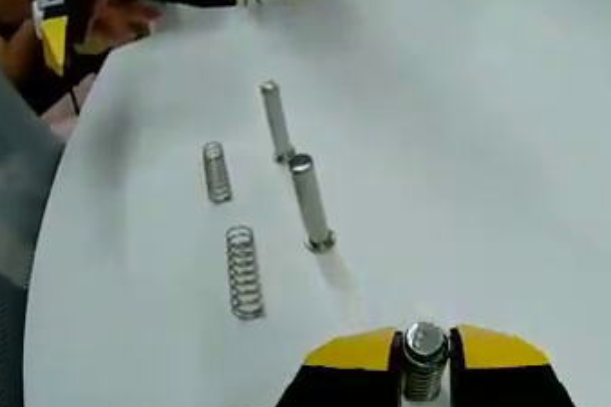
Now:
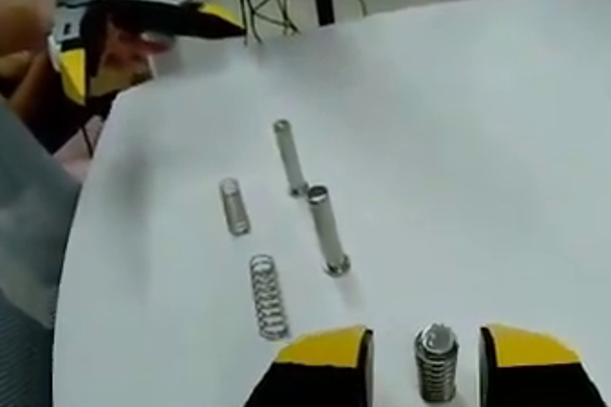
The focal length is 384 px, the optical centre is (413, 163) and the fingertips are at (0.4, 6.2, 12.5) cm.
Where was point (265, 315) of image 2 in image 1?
[240, 292]
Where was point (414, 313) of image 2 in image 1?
[396, 298]
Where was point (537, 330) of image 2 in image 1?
[507, 331]
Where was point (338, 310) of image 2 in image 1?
[320, 289]
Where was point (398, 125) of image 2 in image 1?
[395, 93]
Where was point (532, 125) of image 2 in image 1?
[535, 105]
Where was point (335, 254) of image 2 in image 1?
[319, 228]
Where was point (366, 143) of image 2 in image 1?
[359, 110]
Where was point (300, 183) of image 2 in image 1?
[287, 149]
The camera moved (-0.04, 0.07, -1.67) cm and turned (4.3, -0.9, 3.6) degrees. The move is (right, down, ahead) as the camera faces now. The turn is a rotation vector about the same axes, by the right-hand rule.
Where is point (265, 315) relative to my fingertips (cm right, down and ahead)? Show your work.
In image 1: (240, 292)
Lens distortion: too large to triangulate
Estimated depth ≈ 19.0 cm
Right of the camera ≈ -8.2 cm
Down from the camera ≈ 8.5 cm
Offset = (right, down, depth) - fingertips = (-8.2, 8.5, 19.0) - (0.4, 6.2, 12.5) = (-8.6, 2.3, 6.5) cm
Would the fingertips close on that exact spot? no
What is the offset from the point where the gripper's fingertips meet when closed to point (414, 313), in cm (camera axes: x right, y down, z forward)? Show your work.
In image 1: (396, 298)
Lens distortion: too large to triangulate
Estimated depth ≈ 19.2 cm
Right of the camera ≈ 0.1 cm
Down from the camera ≈ 8.0 cm
Offset = (right, down, depth) - fingertips = (0.1, 8.0, 19.2) - (0.4, 6.2, 12.5) = (-0.3, 1.8, 6.7) cm
Would the fingertips close on that exact spot? no
